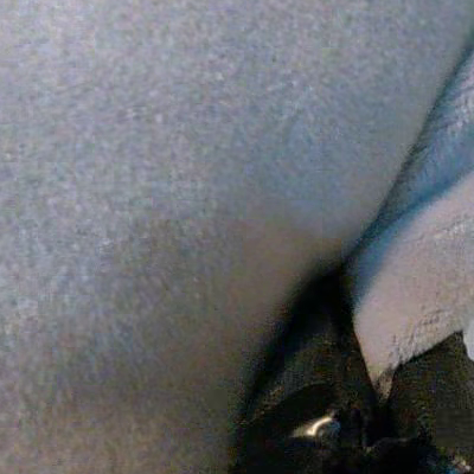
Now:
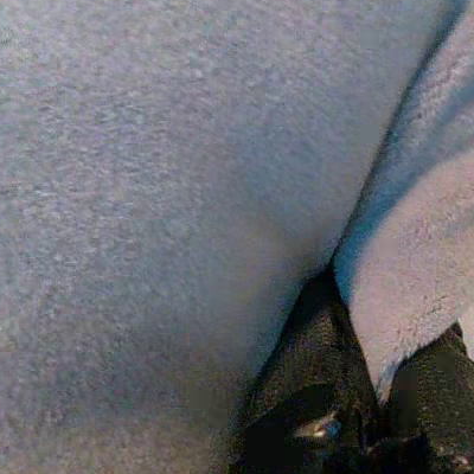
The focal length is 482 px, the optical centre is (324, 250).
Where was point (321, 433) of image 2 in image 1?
moved
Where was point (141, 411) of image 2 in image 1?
moved
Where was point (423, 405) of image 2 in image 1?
on the gripper
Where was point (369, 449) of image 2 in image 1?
on the gripper
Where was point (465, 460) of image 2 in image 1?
on the gripper
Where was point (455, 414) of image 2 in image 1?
on the gripper
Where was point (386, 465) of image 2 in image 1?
on the gripper
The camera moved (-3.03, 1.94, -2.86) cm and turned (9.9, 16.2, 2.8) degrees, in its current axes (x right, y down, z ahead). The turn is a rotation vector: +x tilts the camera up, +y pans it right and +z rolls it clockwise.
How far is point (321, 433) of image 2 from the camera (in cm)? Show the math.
In image 1: it moved, so can't triangulate
Estimated depth ≈ 5.9 cm
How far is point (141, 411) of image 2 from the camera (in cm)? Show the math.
In image 1: it moved, so can't triangulate
Estimated depth ≈ 6.2 cm
